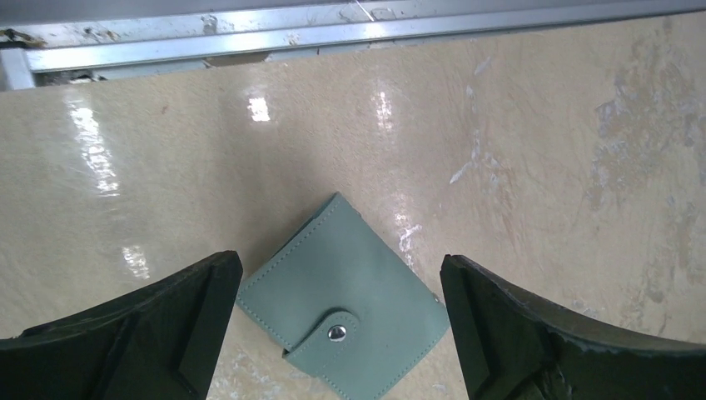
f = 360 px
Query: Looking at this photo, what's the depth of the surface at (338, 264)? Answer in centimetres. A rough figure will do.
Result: The surface at (338, 264) sits about 19 centimetres away.
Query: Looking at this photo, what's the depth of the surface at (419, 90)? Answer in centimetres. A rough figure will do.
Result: The surface at (419, 90) sits about 21 centimetres away.
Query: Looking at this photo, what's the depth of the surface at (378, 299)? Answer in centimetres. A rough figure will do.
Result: The surface at (378, 299) sits about 20 centimetres away.
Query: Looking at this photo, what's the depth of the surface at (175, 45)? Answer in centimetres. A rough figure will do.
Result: The surface at (175, 45) sits about 17 centimetres away.
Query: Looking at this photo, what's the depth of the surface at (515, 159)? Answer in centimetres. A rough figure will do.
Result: The surface at (515, 159) sits about 23 centimetres away.
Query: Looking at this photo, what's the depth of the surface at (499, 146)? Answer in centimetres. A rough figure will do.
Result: The surface at (499, 146) sits about 23 centimetres away.
